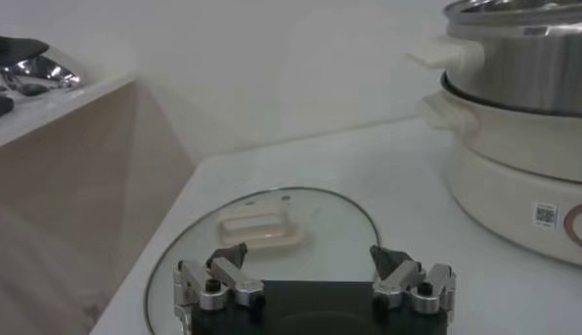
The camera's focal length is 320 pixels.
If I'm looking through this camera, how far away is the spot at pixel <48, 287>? Approximately 95.1 centimeters
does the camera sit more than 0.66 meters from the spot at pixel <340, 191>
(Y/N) N
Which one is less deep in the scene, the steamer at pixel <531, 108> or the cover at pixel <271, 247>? The steamer
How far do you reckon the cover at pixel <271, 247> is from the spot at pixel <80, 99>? Approximately 37.4 centimeters
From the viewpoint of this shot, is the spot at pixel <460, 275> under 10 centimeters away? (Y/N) N
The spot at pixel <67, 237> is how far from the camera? Approximately 84.9 centimeters
